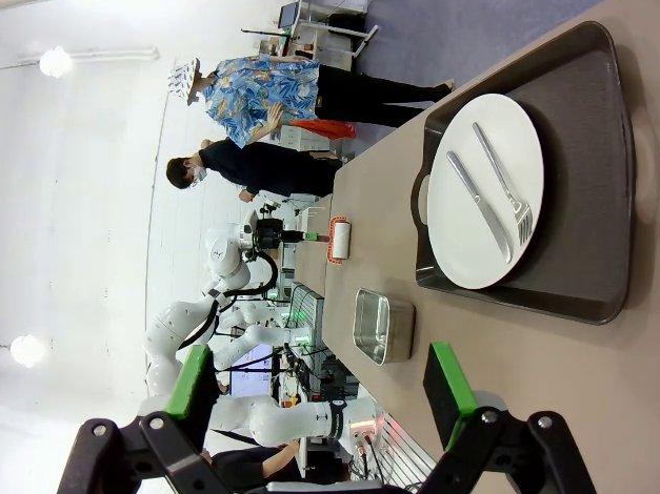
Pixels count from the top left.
point column 46, row 312 distance from lens (cm): 349
closer to camera (point column 503, row 98 vs point column 363, row 437): point column 503, row 98
closest between point column 158, row 75 and point column 38, row 345: point column 38, row 345
farther from camera (point column 443, row 307 vs point column 367, row 368): point column 367, row 368
3D distance between point column 443, row 307 and point column 46, row 312 (cm): 455
point column 367, row 368–point column 38, row 345 distance (cm): 381
